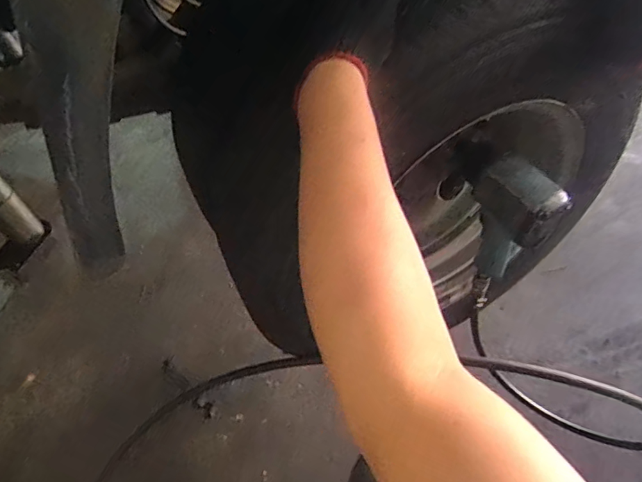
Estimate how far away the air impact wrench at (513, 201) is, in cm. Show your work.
Edge pixels: (488, 142), (488, 276)
Real span across the view ≈ 19.3 cm
Span in the image = 276 - 142 = 134 px
Focal length ≈ 460 px
Distance = focal length × real span / span in the image = 460 × 19.3 / 134 = 66.3 cm
